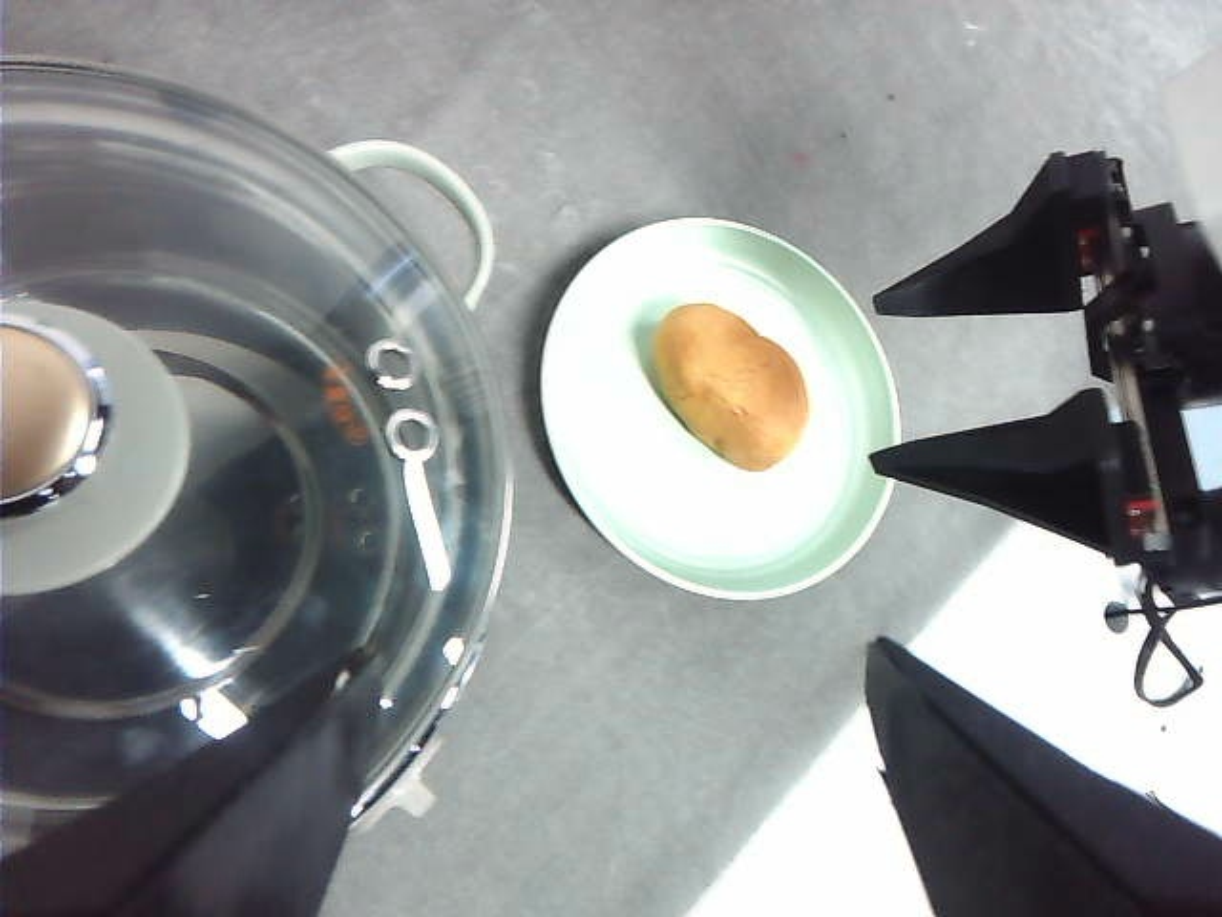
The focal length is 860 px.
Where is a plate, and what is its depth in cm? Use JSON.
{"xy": [718, 530], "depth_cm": 45.1}
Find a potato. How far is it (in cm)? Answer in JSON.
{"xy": [736, 390], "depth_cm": 42.3}
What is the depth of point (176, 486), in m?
0.217
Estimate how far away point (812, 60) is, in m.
0.557
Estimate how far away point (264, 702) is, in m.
0.323
